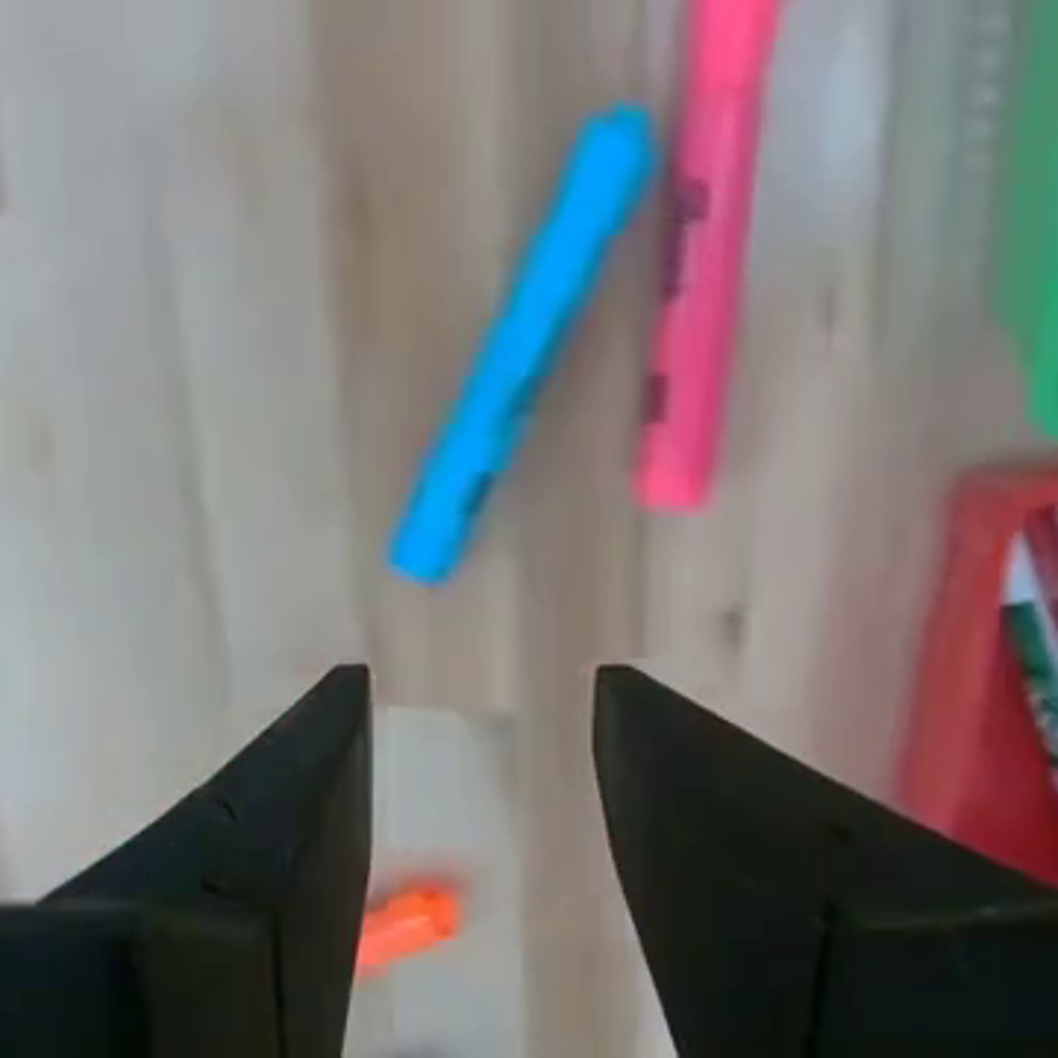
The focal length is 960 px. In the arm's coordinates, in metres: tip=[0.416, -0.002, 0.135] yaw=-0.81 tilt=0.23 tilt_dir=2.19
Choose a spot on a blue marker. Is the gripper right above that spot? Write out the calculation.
Blue marker: at (612, 160)
Going straight down, the gripper lands at: (563, 428)
Offset right in the picture ≈ 0.008 m
Offset up in the picture ≈ 0.064 m
Picture right, in the arm's axes = (cos(yaw), sin(yaw)) = (cos(-0.81), sin(-0.81)) = (0.689, -0.724)
Picture up, in the arm's axes = (-sin(yaw), cos(yaw)) = (0.724, 0.689)
Move = offset right * picture right + offset up * picture up = 0.008 * (0.689, -0.724) + 0.064 * (0.724, 0.689) = (0.052, 0.038) m
New position = tip + move = (0.416, -0.002) + (0.052, 0.038) = (0.468, 0.036) m
Distance to move = sqrt(0.052^2 + 0.038^2) = 0.064 m
Lined up (within 0.02 m)? 0.064 >= 0.02, so no
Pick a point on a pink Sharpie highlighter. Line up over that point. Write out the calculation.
Pink Sharpie highlighter: at (686, 430)
Going straight down, the gripper lands at: (563, 428)
Offset right in the picture ≈ 0.029 m
Offset up in the picture ≈ 0.006 m
Picture right, in the arm's axes = (cos(yaw), sin(yaw)) = (cos(-0.81), sin(-0.81)) = (0.689, -0.724)
Picture up, in the arm's axes = (-sin(yaw), cos(yaw)) = (0.724, 0.689)
Move = offset right * picture right + offset up * picture up = 0.029 * (0.689, -0.724) + 0.006 * (0.724, 0.689) = (0.024, -0.017) m
New position = tip + move = (0.416, -0.002) + (0.024, -0.017) = (0.440, -0.019) m
Distance to move = sqrt(0.024^2 + (-0.017)^2) = 0.029 m
Lined up before moving (within 0.02 m)? 0.029 >= 0.02, so no
